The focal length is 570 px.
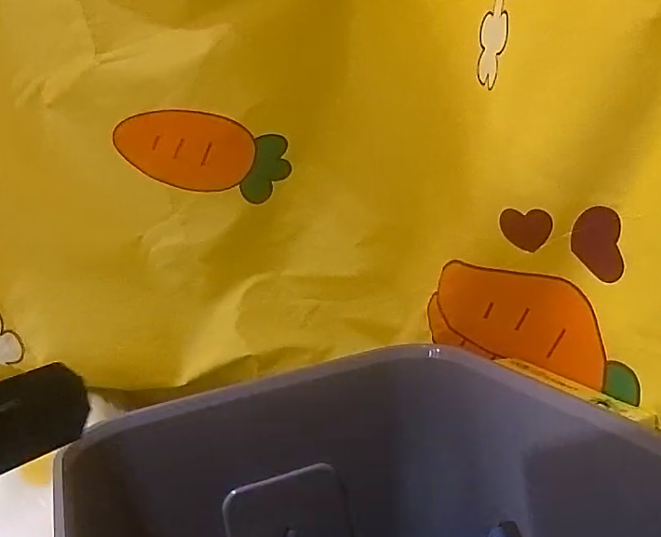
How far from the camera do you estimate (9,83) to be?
0.47 meters

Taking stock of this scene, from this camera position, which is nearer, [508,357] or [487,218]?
[487,218]

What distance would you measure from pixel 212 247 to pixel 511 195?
0.30 meters

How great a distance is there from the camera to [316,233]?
566 millimetres

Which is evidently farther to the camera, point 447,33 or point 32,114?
point 32,114

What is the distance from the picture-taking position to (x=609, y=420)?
8.84 inches

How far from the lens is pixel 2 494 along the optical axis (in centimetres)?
34.5

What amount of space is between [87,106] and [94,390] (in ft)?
0.88

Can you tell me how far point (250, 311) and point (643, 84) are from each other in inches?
16.14

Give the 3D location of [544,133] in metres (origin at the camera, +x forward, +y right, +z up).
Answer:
(0.331, 0.127, 0.088)

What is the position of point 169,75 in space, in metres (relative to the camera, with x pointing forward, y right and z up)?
(0.501, -0.149, 0.184)

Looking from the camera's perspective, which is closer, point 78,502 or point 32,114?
point 78,502

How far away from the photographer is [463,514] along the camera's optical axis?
32.2 centimetres

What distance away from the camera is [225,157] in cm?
53.1

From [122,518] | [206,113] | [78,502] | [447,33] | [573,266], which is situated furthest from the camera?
[206,113]

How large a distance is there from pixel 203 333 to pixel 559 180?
14.31 inches

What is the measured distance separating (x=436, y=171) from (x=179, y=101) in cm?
24.3

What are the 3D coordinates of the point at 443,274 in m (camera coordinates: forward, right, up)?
(0.440, 0.087, -0.003)

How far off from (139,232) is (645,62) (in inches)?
17.46

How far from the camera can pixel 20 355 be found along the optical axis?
456 millimetres

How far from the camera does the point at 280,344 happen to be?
22.36 inches

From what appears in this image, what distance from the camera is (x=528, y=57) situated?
32.5cm

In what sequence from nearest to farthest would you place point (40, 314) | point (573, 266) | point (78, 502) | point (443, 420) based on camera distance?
point (78, 502), point (443, 420), point (573, 266), point (40, 314)
